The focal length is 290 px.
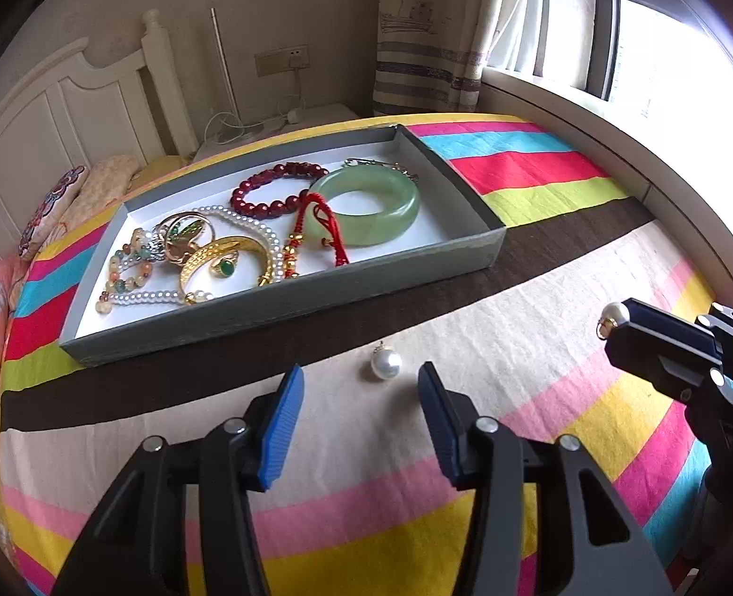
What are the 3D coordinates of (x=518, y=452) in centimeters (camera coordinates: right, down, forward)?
(4.1, 4.1, 6.2)

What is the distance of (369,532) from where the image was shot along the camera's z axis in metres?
0.088

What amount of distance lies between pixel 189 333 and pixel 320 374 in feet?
0.243

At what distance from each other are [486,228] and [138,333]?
0.681ft

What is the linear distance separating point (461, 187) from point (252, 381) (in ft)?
0.563

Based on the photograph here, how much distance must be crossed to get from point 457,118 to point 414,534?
450mm

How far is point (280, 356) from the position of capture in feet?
0.454

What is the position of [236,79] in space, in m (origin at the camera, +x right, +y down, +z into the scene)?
(-0.419, -0.716, 0.679)

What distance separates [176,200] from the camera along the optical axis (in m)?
0.221

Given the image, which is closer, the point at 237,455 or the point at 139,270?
the point at 237,455

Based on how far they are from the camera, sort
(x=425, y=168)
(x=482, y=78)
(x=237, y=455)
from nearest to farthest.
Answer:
(x=237, y=455), (x=425, y=168), (x=482, y=78)

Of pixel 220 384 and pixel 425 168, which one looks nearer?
pixel 220 384

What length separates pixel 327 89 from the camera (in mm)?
813

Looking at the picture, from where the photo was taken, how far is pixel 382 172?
20.3cm

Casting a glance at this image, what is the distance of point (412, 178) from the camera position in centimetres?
21.6

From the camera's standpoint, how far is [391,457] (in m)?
0.108

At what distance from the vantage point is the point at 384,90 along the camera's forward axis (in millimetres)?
618

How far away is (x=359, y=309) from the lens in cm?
15.3

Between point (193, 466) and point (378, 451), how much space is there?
74 mm

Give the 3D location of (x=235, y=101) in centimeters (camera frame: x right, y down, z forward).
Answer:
(-41.0, -62.2, 69.3)

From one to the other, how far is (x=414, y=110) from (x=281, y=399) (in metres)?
0.763

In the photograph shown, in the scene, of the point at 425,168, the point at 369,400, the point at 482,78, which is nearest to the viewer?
the point at 369,400

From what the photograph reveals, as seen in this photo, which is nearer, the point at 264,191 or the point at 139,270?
the point at 139,270
